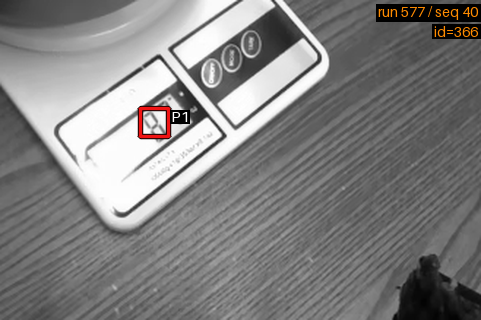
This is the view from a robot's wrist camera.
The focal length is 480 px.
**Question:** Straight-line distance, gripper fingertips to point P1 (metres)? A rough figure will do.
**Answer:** 0.15 metres.

